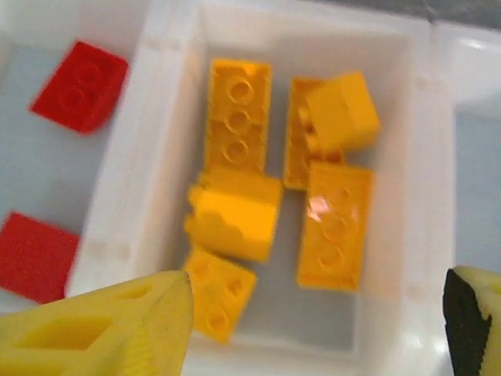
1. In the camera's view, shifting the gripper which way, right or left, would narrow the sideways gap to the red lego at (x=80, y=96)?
left
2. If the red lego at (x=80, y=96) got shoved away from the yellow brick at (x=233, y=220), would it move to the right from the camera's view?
no
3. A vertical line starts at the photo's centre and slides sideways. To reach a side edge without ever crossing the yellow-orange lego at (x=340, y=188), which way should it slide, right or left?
left
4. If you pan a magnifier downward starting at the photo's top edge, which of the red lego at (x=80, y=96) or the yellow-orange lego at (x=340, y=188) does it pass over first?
the red lego
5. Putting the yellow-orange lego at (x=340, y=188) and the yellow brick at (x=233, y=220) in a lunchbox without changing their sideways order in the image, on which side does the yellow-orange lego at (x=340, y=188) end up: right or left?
right
